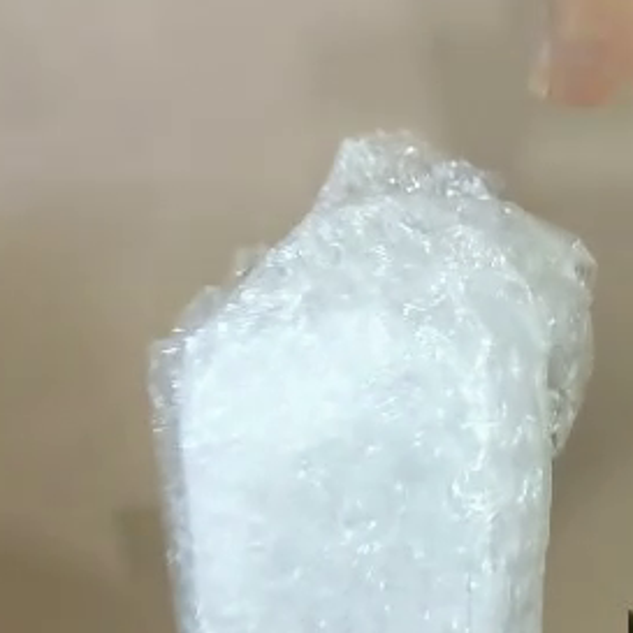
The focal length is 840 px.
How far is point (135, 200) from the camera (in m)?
0.19
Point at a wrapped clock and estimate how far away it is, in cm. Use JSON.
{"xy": [372, 469], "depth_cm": 11.4}
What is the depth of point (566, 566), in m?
0.20
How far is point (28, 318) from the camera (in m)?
0.20
